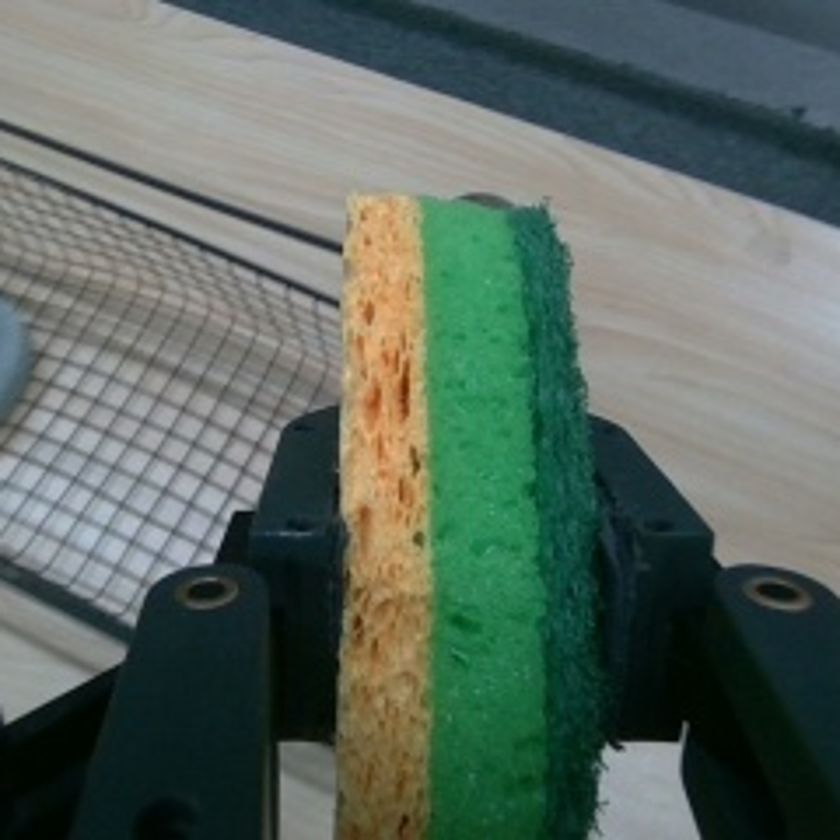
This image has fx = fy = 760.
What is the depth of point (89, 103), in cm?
43.7
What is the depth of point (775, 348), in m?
0.38
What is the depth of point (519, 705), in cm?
7.1
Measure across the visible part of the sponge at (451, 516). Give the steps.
Actual size ≈ 2.6 cm
Edges: (344, 516), (593, 516)
Size in the image = 593 − 344 = 249 px
